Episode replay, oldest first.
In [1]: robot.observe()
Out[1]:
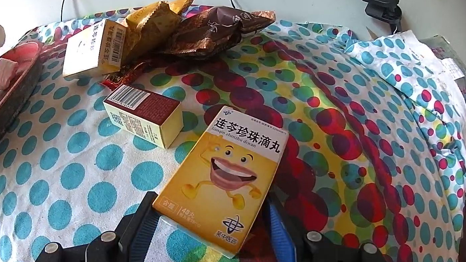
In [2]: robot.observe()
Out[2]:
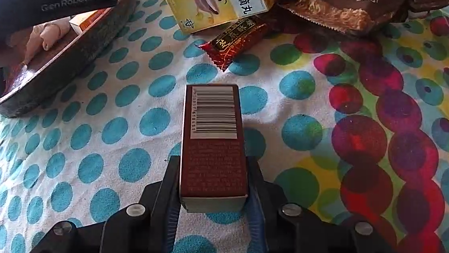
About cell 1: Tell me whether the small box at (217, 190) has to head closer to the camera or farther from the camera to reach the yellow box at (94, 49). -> Farther
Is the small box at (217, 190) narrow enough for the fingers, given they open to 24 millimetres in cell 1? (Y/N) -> N
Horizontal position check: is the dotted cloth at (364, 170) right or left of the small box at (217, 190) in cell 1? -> Right
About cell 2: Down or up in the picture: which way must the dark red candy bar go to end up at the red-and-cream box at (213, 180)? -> Down
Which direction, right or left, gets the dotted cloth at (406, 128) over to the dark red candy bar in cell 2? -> Left
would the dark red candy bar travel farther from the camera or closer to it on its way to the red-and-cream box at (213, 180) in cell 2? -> Closer
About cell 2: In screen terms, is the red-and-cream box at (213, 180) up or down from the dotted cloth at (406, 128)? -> Down
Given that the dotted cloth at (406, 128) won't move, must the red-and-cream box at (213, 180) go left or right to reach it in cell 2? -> Right
